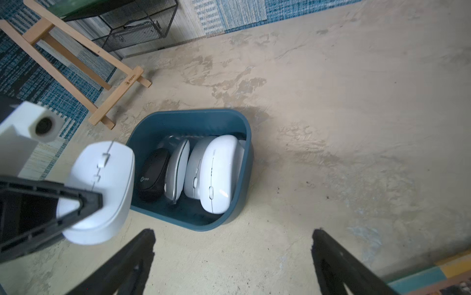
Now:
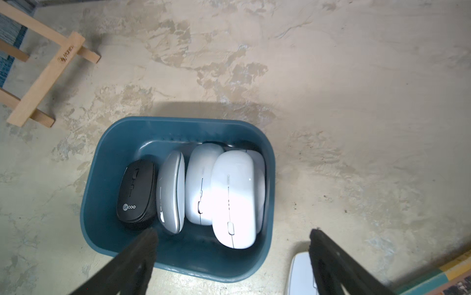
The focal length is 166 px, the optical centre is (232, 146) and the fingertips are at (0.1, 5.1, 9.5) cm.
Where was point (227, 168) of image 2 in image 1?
[215, 144]
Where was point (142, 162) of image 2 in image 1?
[161, 149]
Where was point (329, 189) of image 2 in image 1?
[312, 176]
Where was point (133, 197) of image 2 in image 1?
[149, 172]
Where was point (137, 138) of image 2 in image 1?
[161, 132]
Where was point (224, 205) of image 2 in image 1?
[208, 172]
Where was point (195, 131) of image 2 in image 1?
[202, 125]
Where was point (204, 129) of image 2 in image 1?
[208, 122]
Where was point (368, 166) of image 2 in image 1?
[353, 156]
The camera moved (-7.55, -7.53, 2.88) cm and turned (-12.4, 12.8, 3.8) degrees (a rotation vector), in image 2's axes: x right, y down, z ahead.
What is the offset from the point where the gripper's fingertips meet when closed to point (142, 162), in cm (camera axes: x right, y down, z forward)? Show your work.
Same point in image 1: (161, 149)
Lens distortion: small
Corrected for the turn = (161, 149) rotated by (12.4, -12.8, -3.8) degrees = (109, 117)
Parallax in y = 117 - 162 = -45 px
Pixels from centre = 117 - 146 = -29 px
Depth = (focal length * move down - pixels from centre * move ahead) / parallax = (166 * (-7.53) - (-29) * 2.88) / (-45) = (-1249.98 - (-83.52)) / (-45) = -1166.46 / (-45) = 25.9 cm
Right of the camera ~ -14.2 cm
Down from the camera ~ 2.4 cm
Offset = (right, down, depth) - fingertips = (-14.2, 2.4, 25.9) - (0.1, 5.1, 9.5) = (-14.3, -2.7, 16.4) cm
Between the fingers? no
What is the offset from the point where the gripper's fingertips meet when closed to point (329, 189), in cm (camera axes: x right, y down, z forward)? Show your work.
Same point in image 1: (312, 176)
Lens distortion: small
Corrected for the turn = (312, 176) rotated by (12.4, -12.8, -3.8) degrees = (270, 135)
Parallax in x = 270 - 329 = -59 px
Pixels from centre = 270 - 232 = 38 px
Depth = (focal length * move right - pixels from centre * move ahead) / parallax = (166 * (-7.55) - 38 * 2.88) / (-59) = (-1253.3 - 109.44) / (-59) = -1362.74 / (-59) = 23.1 cm
Right of the camera ~ 13.5 cm
Down from the camera ~ 5.6 cm
Offset = (right, down, depth) - fingertips = (13.5, 5.6, 23.1) - (0.1, 5.1, 9.5) = (13.4, 0.5, 13.6) cm
Between the fingers? no
